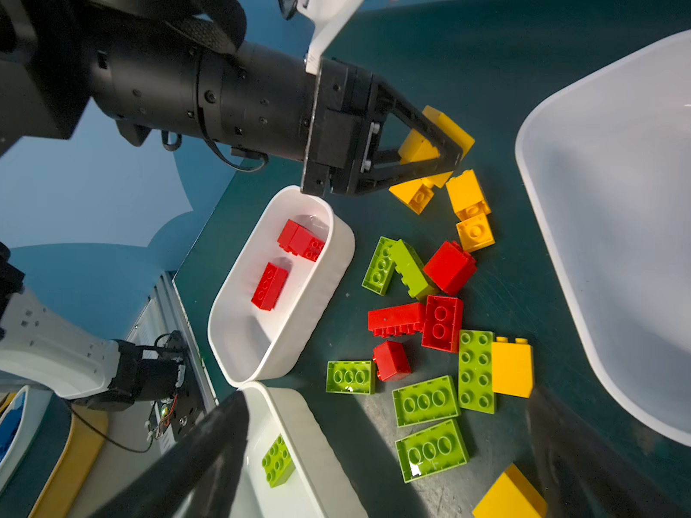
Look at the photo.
| object width the yellow brick at (472, 229) | 3 cm |
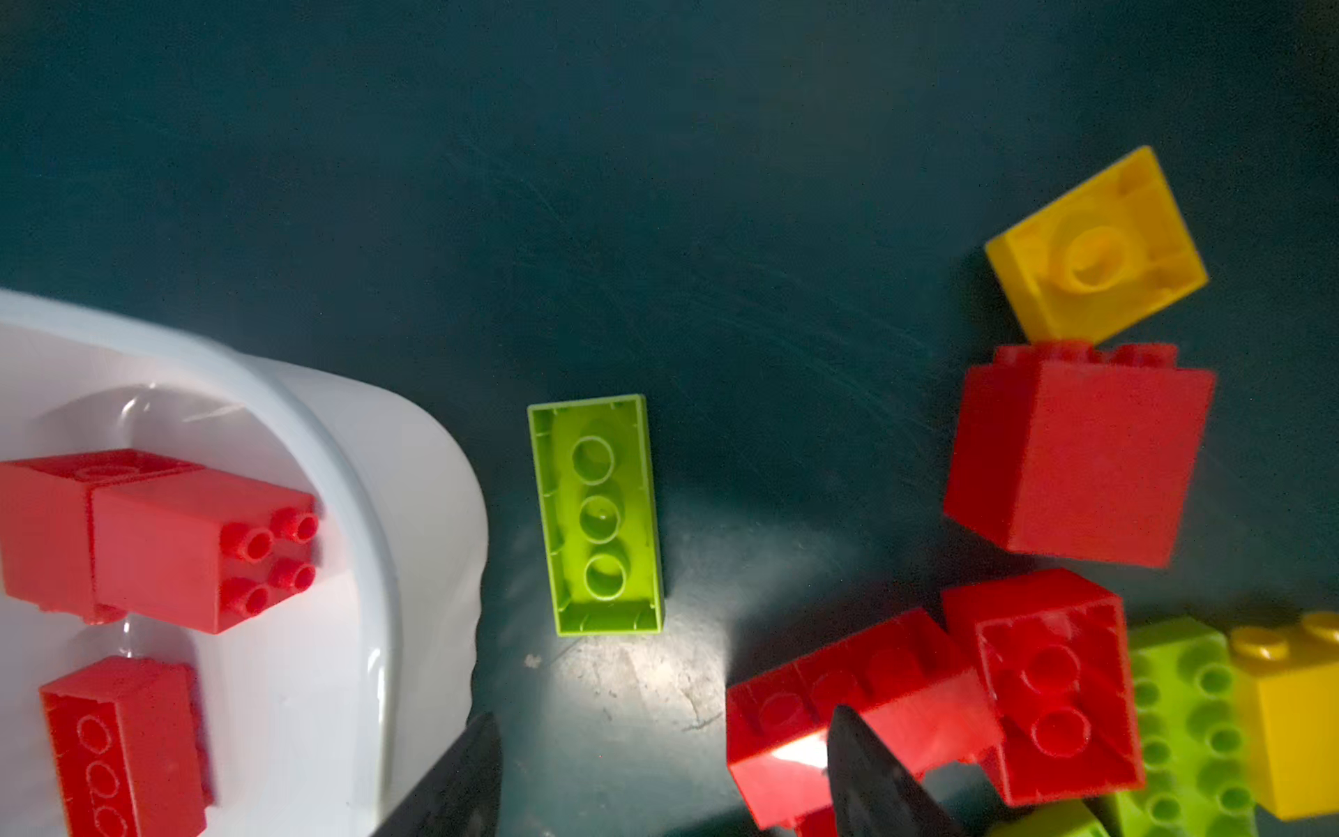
| object width the lime green lego at (588, 437) | 3 cm |
